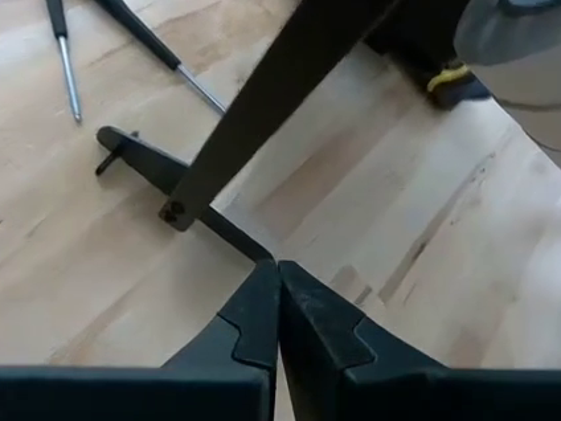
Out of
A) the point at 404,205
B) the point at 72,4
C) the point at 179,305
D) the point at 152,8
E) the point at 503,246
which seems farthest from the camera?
the point at 503,246

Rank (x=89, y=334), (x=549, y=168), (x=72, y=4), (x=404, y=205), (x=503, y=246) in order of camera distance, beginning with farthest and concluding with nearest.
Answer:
1. (x=549, y=168)
2. (x=503, y=246)
3. (x=404, y=205)
4. (x=72, y=4)
5. (x=89, y=334)

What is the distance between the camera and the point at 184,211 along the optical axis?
22.7 cm

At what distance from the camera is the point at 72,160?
9.81 inches

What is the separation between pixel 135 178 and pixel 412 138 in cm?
25.5

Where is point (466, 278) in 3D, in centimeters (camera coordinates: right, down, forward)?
(15.3, 5.7, 37.0)

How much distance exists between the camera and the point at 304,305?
8.0 cm

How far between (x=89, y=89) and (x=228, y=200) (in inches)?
4.61

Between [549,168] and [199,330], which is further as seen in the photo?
[549,168]

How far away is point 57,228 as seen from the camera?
0.232m

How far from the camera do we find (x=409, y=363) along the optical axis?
0.201ft

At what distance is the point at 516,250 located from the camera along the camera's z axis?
0.412 metres

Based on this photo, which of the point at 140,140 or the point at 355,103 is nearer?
the point at 140,140

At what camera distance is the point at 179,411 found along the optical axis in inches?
1.39

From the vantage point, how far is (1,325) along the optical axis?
20.4 centimetres

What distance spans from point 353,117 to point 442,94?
0.104 metres

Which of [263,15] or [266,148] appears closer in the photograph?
[266,148]

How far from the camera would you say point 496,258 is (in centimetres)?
39.6

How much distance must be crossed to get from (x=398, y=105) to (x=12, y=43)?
0.318m

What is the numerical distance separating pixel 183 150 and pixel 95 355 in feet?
0.457

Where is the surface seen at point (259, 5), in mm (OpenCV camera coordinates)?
(-18, -177, 370)

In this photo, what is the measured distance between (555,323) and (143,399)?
454 millimetres

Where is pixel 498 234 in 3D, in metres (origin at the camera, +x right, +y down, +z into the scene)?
(0.197, 0.022, 0.409)
